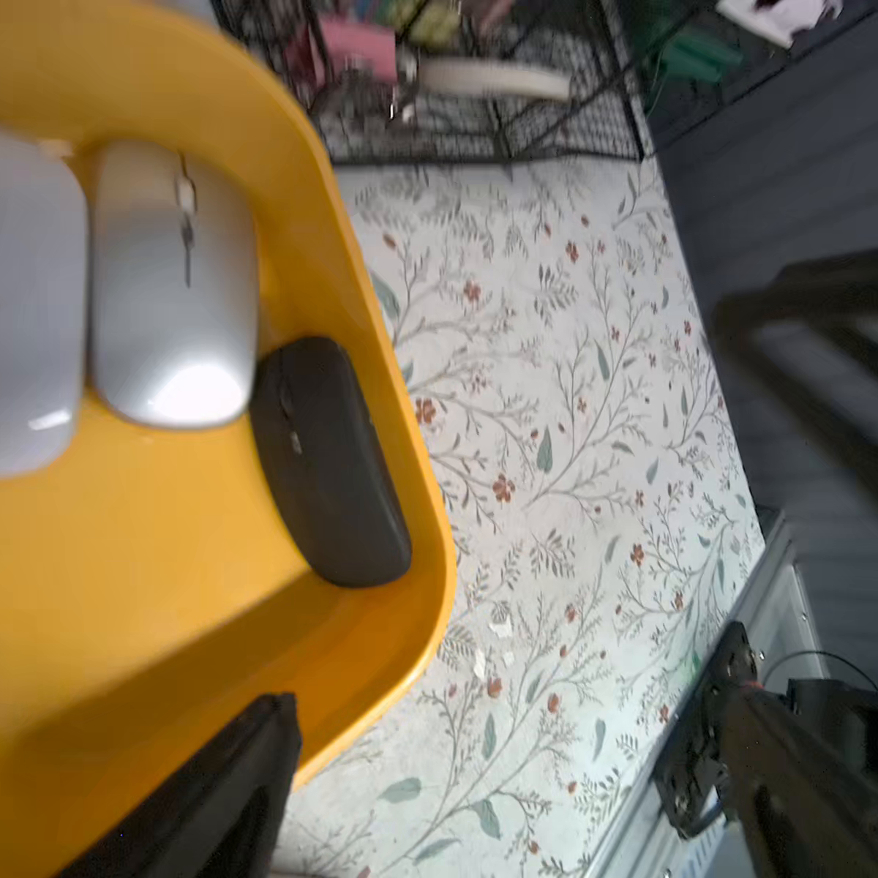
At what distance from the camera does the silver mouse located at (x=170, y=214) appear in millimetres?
190
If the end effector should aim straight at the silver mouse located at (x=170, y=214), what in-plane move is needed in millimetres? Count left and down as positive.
(+128, -75)
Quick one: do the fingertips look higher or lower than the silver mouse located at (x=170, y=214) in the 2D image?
lower
